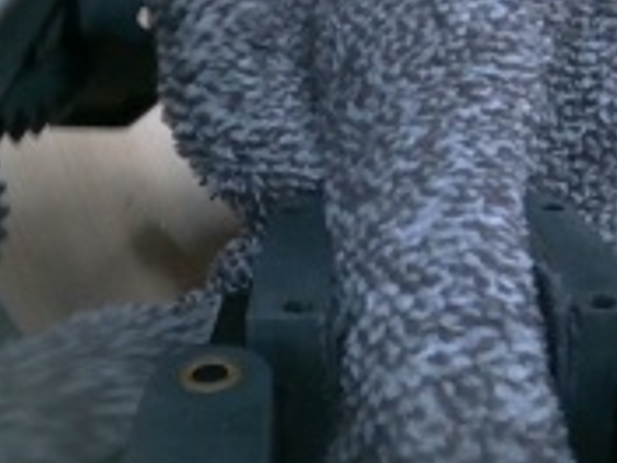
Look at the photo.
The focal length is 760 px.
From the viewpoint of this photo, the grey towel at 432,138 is 82 mm away.
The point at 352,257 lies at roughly 79 mm from the camera.
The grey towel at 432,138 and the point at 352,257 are 16 mm apart.
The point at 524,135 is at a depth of 85 mm.
